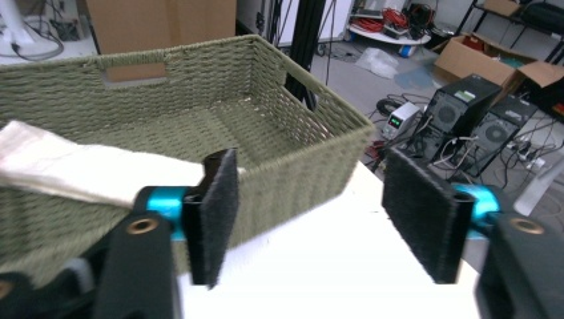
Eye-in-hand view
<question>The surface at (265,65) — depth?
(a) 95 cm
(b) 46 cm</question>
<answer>b</answer>
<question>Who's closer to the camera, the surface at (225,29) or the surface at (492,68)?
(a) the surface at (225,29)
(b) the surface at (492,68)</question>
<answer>a</answer>
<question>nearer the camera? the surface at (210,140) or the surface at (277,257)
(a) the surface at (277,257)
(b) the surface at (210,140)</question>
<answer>a</answer>
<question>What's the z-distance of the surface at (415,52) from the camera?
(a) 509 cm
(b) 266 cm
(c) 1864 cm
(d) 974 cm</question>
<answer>b</answer>
